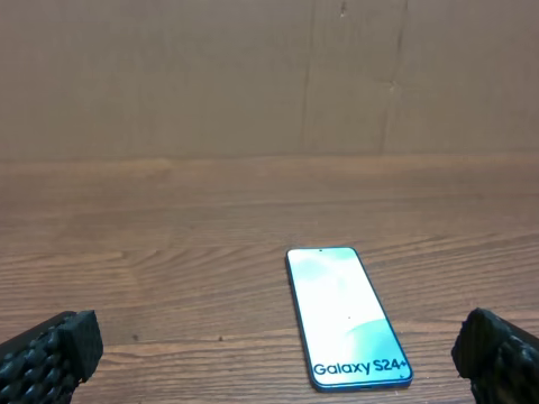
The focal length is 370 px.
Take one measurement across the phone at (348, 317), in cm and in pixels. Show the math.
Actual size ~ 7.5 cm
Opposite edges: (300, 328), (383, 310)
Size in the image = sqrt((383 - 300)**2 + (328 - 310)**2) = 85 px
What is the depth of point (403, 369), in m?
0.266
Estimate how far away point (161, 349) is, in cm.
28.4
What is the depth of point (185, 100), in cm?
57.1
